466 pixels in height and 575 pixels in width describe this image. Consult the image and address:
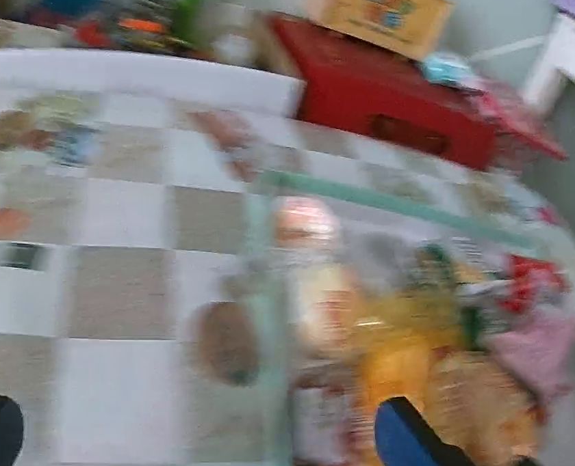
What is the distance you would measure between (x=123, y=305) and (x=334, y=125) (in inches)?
15.18

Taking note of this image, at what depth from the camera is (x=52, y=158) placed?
27.8cm

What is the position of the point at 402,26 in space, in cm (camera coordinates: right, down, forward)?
(20.4, -34.0, 62.1)

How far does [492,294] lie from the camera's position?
0.950 ft

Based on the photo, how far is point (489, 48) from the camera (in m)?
0.78

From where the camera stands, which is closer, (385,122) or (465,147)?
(385,122)

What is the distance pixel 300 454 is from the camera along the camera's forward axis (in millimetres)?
169

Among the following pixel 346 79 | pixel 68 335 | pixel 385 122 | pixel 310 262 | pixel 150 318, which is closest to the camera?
pixel 68 335

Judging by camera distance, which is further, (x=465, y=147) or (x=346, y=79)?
(x=465, y=147)

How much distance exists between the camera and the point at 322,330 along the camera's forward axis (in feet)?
0.66

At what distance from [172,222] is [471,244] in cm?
27.4

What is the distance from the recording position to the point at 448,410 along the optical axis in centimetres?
14.4

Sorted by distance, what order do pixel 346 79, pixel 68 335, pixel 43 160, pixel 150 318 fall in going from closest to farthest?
pixel 68 335 < pixel 150 318 < pixel 43 160 < pixel 346 79

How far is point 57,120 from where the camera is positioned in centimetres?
30.5

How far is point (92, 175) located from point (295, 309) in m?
0.18

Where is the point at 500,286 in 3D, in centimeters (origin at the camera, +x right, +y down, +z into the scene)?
(16.4, 3.5, 29.2)

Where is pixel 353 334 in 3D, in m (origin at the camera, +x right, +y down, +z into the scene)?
(0.031, 0.045, 0.186)

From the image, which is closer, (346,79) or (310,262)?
(310,262)

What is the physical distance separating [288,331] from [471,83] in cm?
61.5

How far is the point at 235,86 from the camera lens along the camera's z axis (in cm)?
42.0

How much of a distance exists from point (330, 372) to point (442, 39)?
0.78 metres

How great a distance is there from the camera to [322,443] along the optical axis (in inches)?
6.87

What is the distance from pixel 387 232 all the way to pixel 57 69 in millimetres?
343
